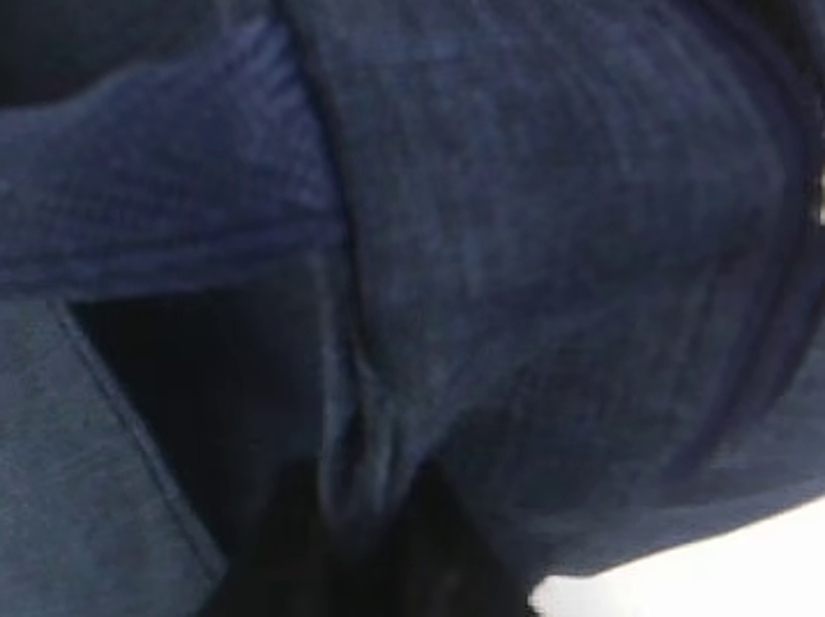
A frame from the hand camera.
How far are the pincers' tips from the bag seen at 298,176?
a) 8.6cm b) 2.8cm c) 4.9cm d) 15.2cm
c
